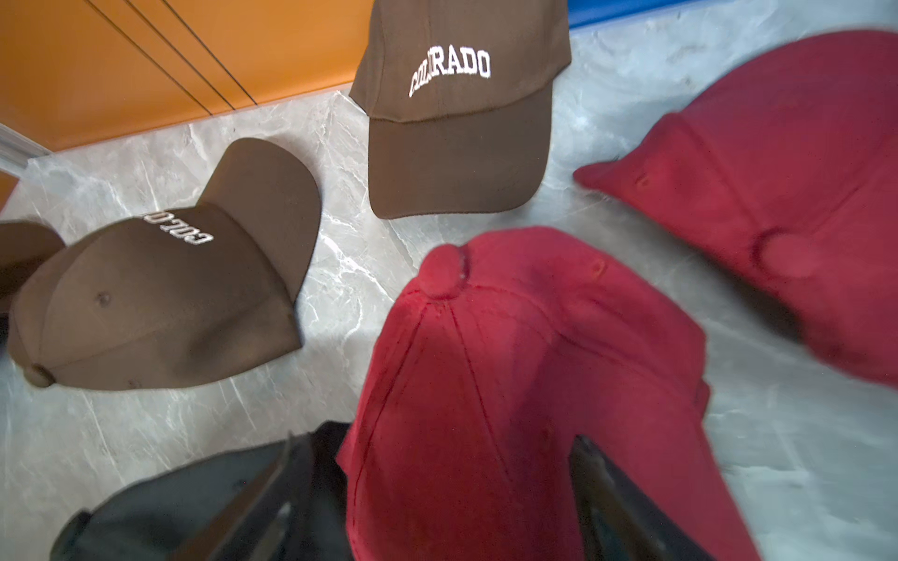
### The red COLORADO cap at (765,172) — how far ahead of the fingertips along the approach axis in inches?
2.2 in

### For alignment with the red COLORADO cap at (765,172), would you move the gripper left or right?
right

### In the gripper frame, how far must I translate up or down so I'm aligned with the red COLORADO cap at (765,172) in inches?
up by 2.7 in

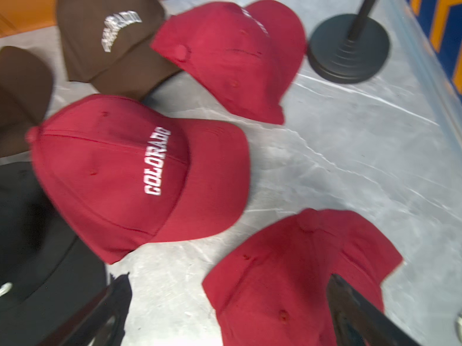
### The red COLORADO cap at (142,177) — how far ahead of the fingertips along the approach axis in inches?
5.0 in

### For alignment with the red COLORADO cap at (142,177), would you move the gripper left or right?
left

